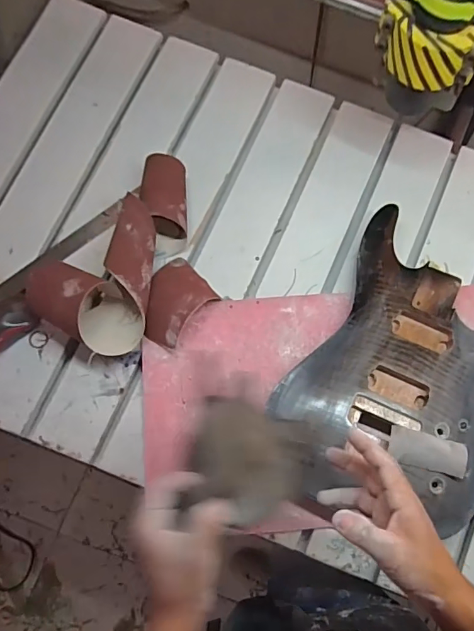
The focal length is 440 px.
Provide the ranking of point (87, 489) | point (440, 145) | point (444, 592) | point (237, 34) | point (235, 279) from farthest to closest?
point (87, 489) > point (237, 34) > point (440, 145) > point (235, 279) > point (444, 592)

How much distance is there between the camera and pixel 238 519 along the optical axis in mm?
347

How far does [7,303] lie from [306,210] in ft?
1.527

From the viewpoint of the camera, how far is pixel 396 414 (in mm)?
553

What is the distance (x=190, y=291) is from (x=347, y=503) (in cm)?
37.8

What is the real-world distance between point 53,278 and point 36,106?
33.1 cm

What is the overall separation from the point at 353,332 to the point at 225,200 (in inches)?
12.09

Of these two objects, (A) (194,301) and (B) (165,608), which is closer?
(B) (165,608)

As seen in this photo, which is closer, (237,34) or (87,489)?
(237,34)

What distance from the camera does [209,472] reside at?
14.49 inches

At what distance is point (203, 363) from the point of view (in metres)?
0.636

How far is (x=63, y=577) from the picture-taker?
124.5cm

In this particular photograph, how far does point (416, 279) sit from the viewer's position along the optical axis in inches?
24.68

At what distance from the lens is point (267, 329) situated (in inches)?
25.66

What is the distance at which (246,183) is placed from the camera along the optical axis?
770 mm

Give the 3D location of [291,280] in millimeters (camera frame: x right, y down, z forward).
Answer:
(85, -45, 695)

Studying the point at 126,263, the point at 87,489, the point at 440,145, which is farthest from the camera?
the point at 87,489

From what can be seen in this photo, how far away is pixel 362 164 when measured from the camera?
75.5cm

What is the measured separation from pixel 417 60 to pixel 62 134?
53.9 centimetres

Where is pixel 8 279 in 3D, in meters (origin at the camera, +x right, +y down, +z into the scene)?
(-0.335, -0.040, 0.722)

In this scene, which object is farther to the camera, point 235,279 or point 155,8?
point 155,8

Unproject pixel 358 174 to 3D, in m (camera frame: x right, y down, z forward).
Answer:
(0.196, -0.211, 0.750)

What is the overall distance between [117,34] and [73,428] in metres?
0.650
